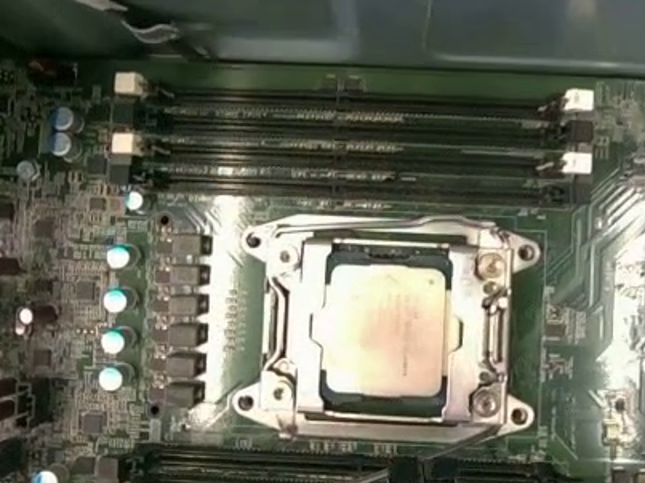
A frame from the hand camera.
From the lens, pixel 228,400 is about 22.3 cm away.
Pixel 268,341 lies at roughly 21.7 cm from the camera.
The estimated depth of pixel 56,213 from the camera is 23.2 cm.
